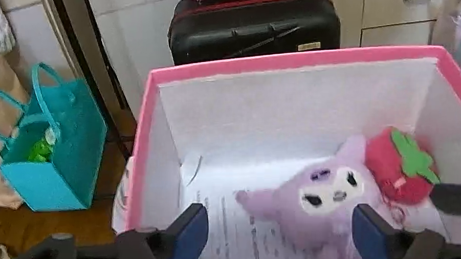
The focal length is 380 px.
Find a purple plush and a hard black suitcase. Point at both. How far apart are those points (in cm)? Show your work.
Purple plush: pixel (312, 207), depth ≈ 24.5 cm
Hard black suitcase: pixel (298, 18), depth ≈ 74.3 cm
Difference across the image ≈ 26.5 cm
Depth difference = 74.3 − 24.5 = 49.8 cm
Straight-line distance = √(difference across the image² + depth difference²) = √(26.5² + 49.8²) = 56.4 cm
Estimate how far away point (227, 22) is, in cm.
73.3
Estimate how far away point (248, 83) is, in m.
0.251
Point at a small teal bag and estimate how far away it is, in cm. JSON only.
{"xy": [62, 184], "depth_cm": 75.1}
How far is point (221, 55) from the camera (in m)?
0.744
